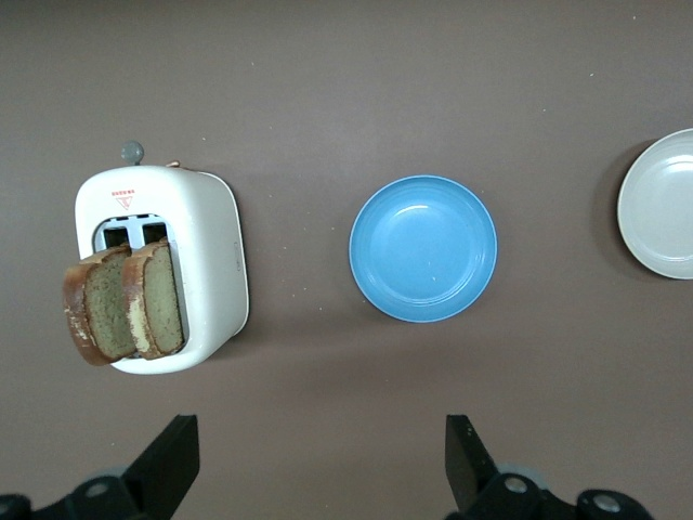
Would lining up on the bread slice seen at (x=92, y=289) mean heading right? (Y/N)
=> N
The blue plate seen at (x=422, y=244) is how far from the camera? (Unit: centimetres) A rough figure will do.
=> 58 cm
Alignment to the blue plate seen at (x=422, y=244), two components please: lateral and vertical. (Unit: centimetres) A rough figure will do.
=> Right 11 cm / up 5 cm
If I want the jaws centered on the bread slice seen at (x=92, y=289) vertically in the wrist view, how far up or down do I go? (Unit: centimetres) A rough figure will do.
=> Up 2 cm
What is the projected distance from the fingertips to the bread slice seen at (x=92, y=289) along the approach direction? (Unit: centimetres) A rough figure will do.
=> 21 cm
